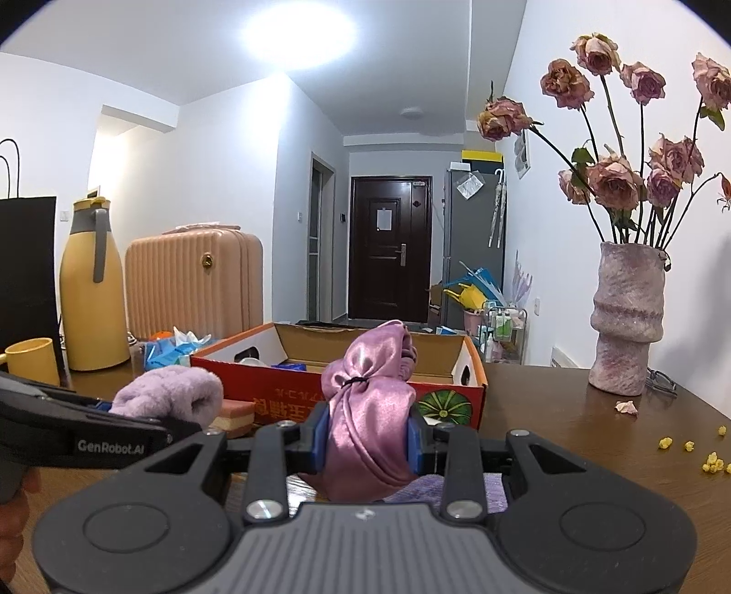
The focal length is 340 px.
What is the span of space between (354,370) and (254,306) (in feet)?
1.82

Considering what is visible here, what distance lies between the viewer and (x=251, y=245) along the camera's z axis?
2.057ft

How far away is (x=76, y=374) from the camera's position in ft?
1.43

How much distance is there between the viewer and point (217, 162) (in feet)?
8.99

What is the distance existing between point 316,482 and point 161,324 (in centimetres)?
63.3

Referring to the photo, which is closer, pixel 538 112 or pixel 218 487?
pixel 218 487

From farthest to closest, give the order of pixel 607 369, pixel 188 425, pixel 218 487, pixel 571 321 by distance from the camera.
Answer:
1. pixel 571 321
2. pixel 607 369
3. pixel 188 425
4. pixel 218 487

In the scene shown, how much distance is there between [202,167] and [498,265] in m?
2.97

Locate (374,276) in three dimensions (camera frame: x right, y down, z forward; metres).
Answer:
(0.116, -0.762, 4.850)

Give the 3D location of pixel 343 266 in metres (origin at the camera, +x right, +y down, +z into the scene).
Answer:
(-0.317, -0.891, 4.746)

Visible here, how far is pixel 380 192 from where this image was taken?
180.56 inches

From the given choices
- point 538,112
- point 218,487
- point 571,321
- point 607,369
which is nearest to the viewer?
point 218,487

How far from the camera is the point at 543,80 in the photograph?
325mm

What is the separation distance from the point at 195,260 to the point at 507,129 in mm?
550

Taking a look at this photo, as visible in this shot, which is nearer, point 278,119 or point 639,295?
point 639,295

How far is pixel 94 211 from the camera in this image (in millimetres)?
408

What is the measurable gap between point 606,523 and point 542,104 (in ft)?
6.56

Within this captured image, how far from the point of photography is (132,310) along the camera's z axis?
61.6cm

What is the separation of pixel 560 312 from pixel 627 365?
1.02 m

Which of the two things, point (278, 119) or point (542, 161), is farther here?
point (278, 119)

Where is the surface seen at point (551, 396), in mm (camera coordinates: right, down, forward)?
(274, 99, 446)

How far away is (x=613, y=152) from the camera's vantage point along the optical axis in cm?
28.6

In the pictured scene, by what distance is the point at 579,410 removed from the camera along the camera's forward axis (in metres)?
0.39
